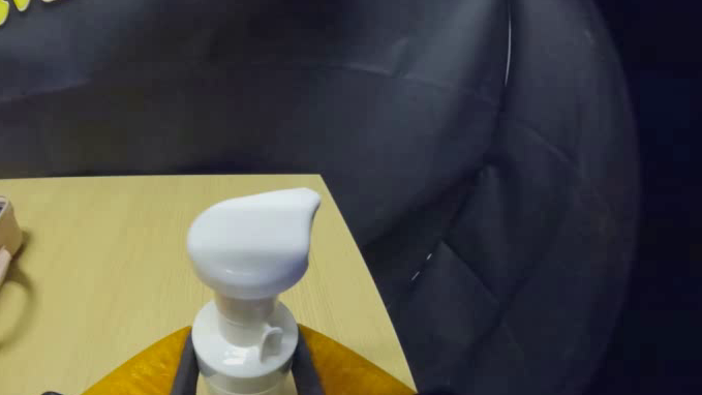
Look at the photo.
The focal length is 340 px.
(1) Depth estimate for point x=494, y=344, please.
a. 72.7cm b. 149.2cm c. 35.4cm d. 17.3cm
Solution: a
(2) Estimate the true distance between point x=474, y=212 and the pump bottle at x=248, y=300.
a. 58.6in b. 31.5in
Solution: b
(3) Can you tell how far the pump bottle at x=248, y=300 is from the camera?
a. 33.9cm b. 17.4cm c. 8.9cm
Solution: c
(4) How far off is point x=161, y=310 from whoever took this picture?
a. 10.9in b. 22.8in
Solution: a
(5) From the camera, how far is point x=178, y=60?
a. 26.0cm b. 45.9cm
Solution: b
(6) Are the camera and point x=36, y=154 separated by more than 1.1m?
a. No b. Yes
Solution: a
